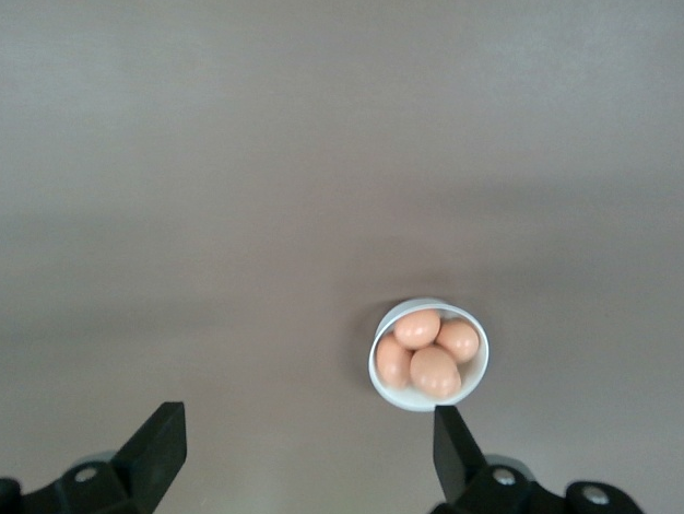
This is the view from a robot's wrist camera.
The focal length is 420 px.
distance from the surface at x=322, y=462 to the bowl @ x=431, y=353	21.5 centimetres
less depth (the surface at x=322, y=462 vs the surface at x=213, y=116)	The surface at x=213, y=116
more remote of the surface at x=446, y=359 and the surface at x=323, y=457	The surface at x=323, y=457
